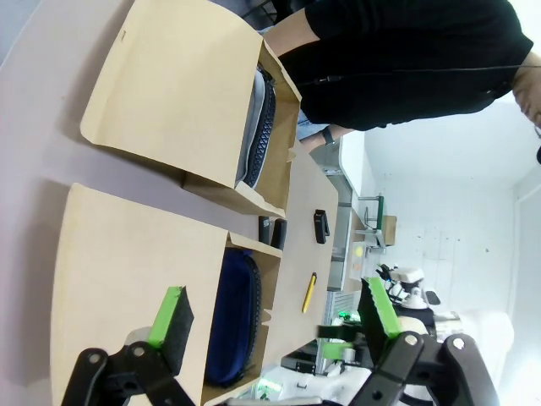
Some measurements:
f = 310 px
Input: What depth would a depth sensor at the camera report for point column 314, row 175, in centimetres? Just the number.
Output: 94
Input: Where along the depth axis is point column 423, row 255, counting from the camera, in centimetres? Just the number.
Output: 341
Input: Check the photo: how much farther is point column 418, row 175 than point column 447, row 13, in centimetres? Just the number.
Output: 314
